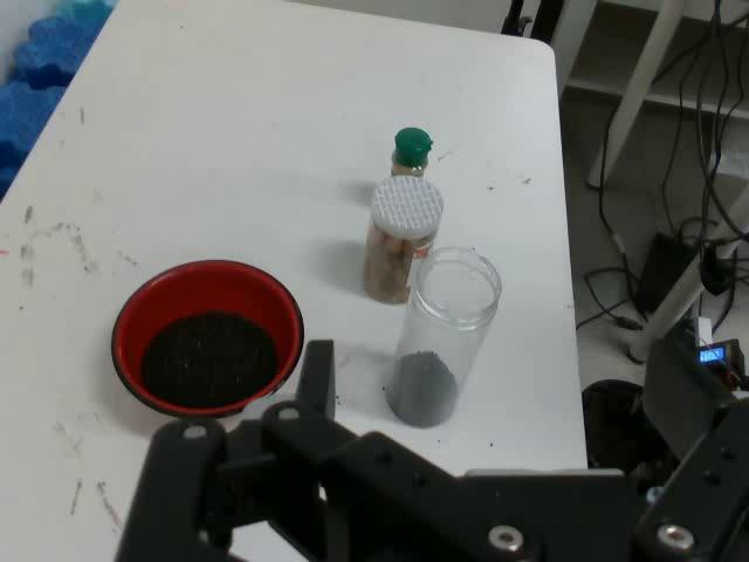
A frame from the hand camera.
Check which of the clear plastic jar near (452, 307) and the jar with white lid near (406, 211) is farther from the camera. the jar with white lid
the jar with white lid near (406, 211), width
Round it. 0.06 m
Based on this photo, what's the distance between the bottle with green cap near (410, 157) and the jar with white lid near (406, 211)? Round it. 0.10 m
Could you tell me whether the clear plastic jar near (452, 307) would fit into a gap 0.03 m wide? no
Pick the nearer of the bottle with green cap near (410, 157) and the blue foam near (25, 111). the bottle with green cap
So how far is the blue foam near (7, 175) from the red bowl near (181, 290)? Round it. 0.41 m
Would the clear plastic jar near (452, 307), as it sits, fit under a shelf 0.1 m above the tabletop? no
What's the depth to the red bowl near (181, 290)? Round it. 0.64 m
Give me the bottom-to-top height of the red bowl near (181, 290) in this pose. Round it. 0.06 m
